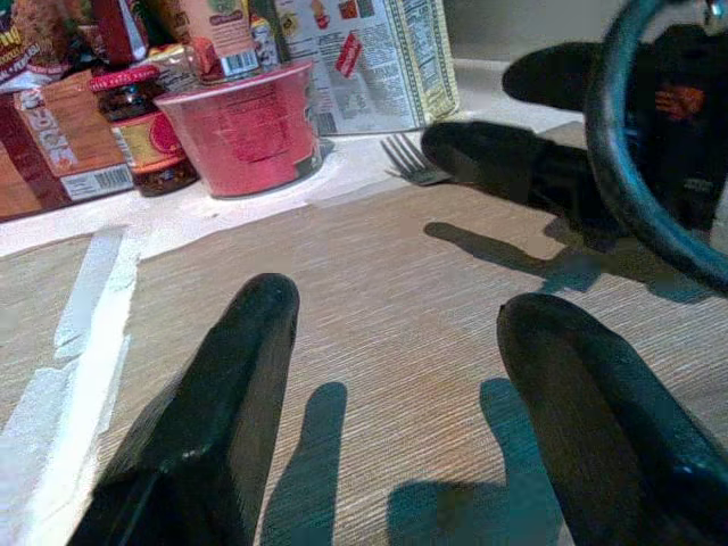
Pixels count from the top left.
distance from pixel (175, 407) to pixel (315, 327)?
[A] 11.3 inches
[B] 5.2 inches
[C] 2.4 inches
B
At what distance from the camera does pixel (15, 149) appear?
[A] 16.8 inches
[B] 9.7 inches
A
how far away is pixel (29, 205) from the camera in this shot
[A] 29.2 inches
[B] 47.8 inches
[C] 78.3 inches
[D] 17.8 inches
D
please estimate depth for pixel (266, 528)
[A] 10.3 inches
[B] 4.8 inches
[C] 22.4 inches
B
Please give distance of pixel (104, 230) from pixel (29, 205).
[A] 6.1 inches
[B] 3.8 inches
A
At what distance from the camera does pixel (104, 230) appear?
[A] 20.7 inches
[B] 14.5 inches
B
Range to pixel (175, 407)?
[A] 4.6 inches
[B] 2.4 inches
B
